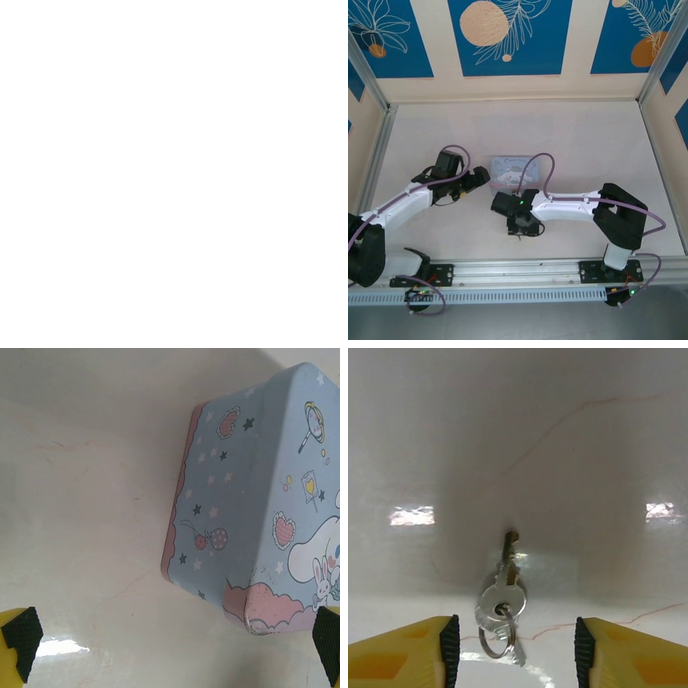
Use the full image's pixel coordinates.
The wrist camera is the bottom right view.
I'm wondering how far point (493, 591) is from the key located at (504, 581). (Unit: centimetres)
0.5 cm.

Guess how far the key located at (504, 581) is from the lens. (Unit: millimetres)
101 mm.

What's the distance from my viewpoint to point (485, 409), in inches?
3.3 in.

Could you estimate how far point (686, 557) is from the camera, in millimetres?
95 mm.

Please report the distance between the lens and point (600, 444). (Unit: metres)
0.084 m.

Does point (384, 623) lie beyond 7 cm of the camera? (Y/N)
Y.

